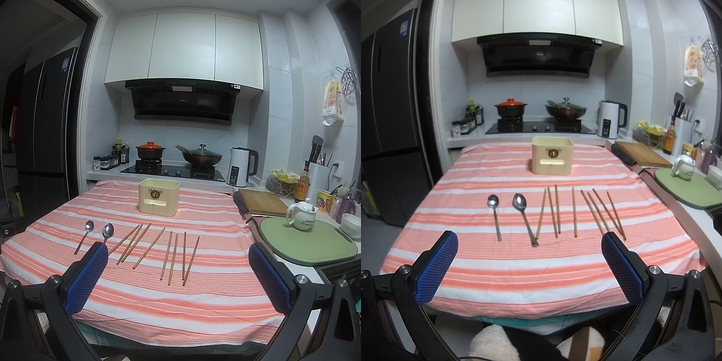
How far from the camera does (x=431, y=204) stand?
0.493 metres

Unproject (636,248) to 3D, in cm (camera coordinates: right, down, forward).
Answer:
(24.0, 16.7, 35.8)

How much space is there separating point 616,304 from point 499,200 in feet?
1.452

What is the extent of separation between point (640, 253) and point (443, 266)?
0.422 metres

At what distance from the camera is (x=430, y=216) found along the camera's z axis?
0.439 metres

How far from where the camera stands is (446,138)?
96.7cm

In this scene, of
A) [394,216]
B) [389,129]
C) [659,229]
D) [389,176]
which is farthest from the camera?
[394,216]

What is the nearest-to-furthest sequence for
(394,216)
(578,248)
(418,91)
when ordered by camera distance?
(578,248) → (418,91) → (394,216)

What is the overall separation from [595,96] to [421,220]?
163.4 centimetres

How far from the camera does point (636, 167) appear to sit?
27.55 inches

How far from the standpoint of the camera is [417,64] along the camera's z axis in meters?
0.635

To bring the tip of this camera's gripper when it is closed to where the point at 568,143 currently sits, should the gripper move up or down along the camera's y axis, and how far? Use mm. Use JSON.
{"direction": "up", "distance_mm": 198}

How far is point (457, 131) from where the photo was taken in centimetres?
100.5

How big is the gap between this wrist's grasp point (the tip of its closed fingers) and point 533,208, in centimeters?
38.2

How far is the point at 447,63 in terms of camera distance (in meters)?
0.836

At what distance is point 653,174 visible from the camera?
0.593m

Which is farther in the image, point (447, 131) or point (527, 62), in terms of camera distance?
point (527, 62)

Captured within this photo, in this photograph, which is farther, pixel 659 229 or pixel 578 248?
pixel 659 229

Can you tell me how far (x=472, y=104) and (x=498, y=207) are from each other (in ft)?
3.993

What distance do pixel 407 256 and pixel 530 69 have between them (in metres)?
1.462

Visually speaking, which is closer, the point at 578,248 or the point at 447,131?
the point at 578,248

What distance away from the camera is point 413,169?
0.962 metres

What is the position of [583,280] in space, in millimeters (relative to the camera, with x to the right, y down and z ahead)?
(86, 196, 291)

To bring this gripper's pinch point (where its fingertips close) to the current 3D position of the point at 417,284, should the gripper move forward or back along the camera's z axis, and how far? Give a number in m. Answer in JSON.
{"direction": "back", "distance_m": 0.078}

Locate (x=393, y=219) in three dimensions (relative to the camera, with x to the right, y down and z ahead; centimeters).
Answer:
(-145.0, 38.0, 119.2)

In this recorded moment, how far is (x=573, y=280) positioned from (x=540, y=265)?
7.9 cm

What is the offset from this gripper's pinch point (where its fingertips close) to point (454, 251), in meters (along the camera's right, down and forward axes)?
(-0.047, 0.010, -0.033)
